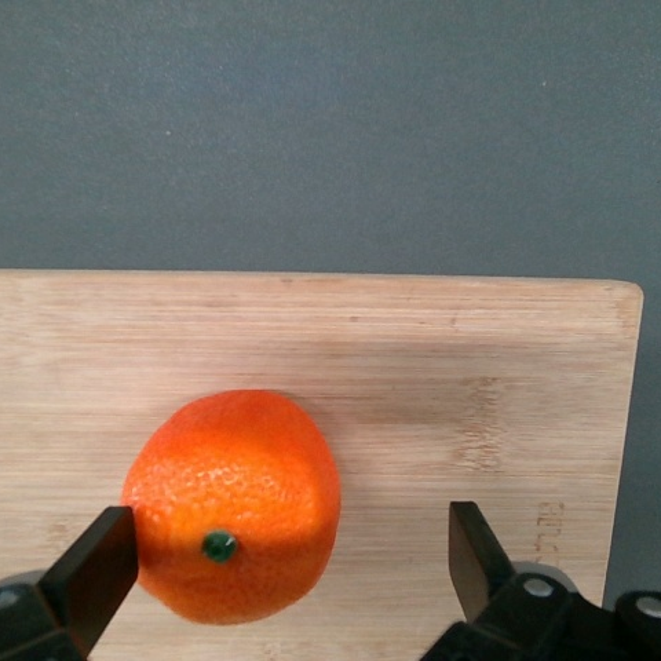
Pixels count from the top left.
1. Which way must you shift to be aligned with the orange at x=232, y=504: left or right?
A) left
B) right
A) left
